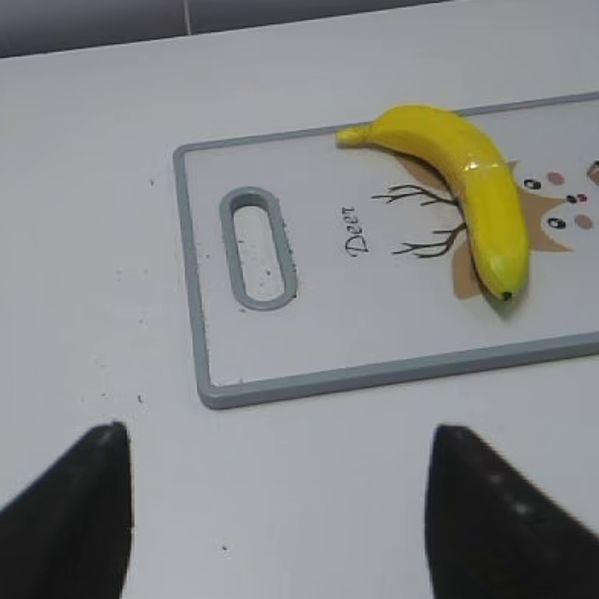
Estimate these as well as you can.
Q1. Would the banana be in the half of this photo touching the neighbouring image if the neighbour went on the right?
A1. yes

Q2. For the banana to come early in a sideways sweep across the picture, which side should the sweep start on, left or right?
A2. right

